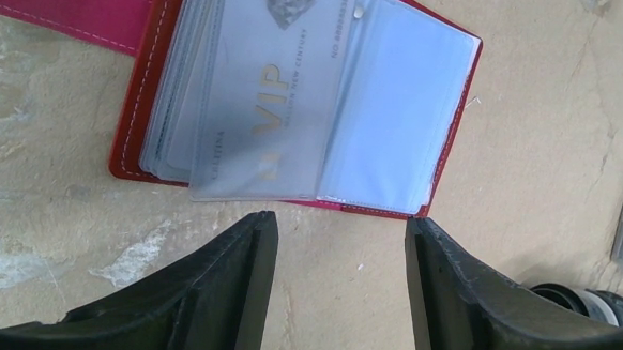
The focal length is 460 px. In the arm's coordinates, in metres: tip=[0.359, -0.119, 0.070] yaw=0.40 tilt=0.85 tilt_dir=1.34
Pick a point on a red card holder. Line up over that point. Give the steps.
Red card holder: at (72, 1)
Going straight down, the gripper lands at: (278, 190)
Offset right in the picture ~ -0.065 m
Offset up in the picture ~ 0.069 m
Picture right, in the arm's axes = (cos(yaw), sin(yaw)) = (cos(0.40), sin(0.40)) = (0.921, 0.389)
Picture up, in the arm's axes = (-sin(yaw), cos(yaw)) = (-0.389, 0.921)
Move = offset right * picture right + offset up * picture up = -0.065 * (0.921, 0.389) + 0.069 * (-0.389, 0.921) = (-0.087, 0.038) m
Goal = tip + move = (0.359, -0.119) + (-0.087, 0.038) = (0.272, -0.081) m
Distance to move = sqrt((-0.087)**2 + 0.038**2) = 0.095 m
Lined up already (within 0.02 m)? 0.095 >= 0.02, so no
